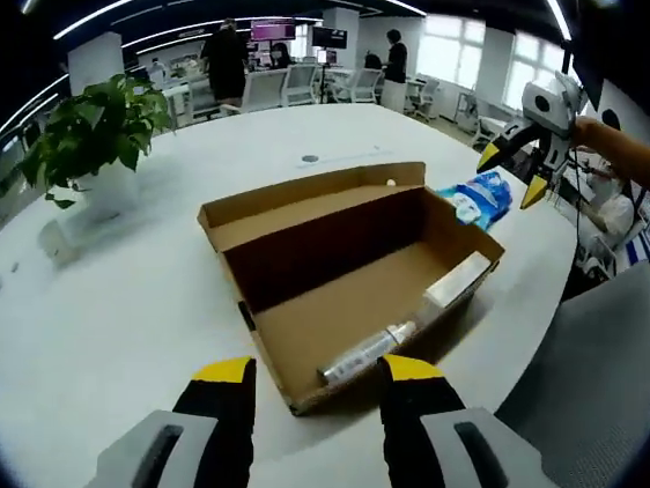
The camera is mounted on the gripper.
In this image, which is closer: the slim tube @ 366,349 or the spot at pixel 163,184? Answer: slim tube @ 366,349
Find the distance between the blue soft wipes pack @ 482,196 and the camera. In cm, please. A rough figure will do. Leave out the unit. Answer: 43
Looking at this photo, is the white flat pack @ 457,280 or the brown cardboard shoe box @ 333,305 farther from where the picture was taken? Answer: brown cardboard shoe box
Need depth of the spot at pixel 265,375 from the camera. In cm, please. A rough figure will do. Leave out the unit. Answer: 22
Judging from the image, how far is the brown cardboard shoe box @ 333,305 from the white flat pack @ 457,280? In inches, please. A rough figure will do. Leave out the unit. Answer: 6
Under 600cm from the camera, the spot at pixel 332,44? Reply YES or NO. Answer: YES
